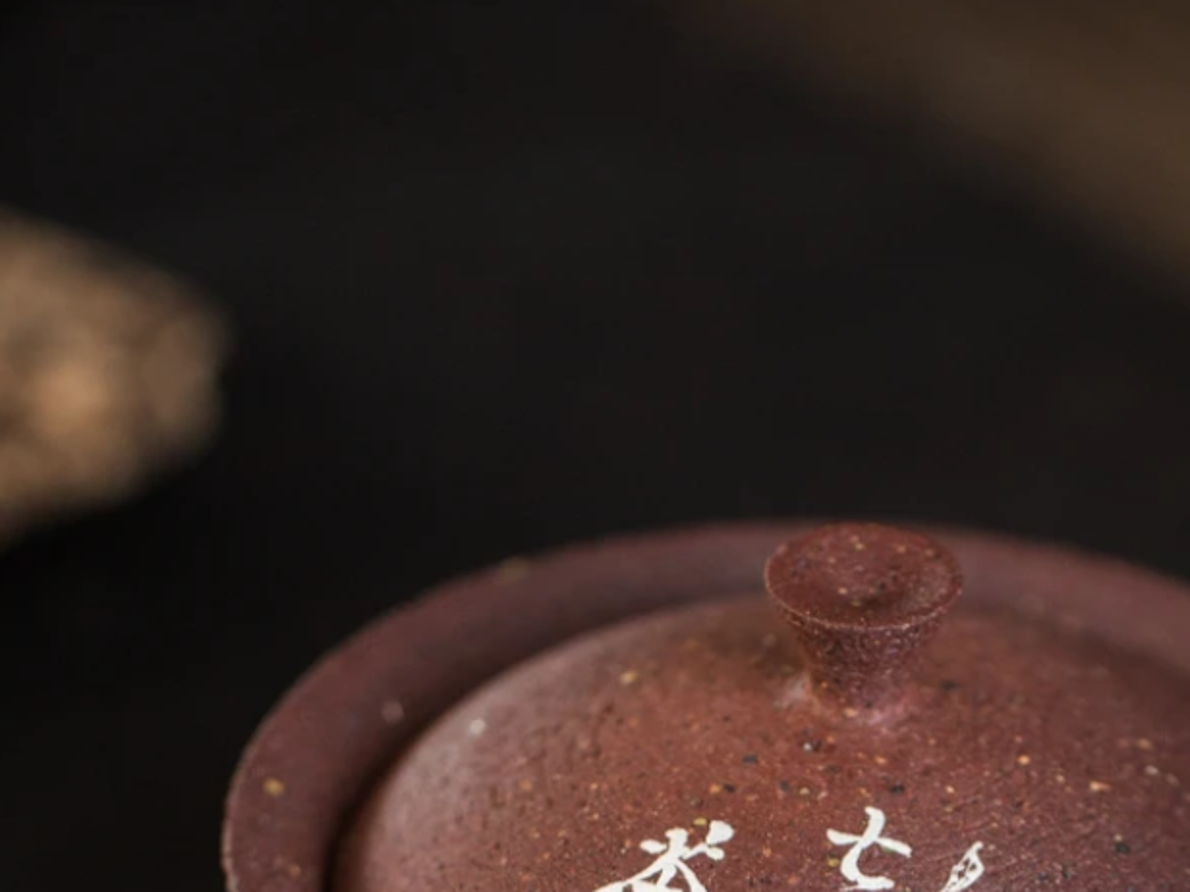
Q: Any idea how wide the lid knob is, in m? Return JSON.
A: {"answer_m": 0.014}
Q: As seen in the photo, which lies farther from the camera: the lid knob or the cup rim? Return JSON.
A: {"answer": "cup rim"}
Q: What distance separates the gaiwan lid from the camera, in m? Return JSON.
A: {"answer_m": 0.309}
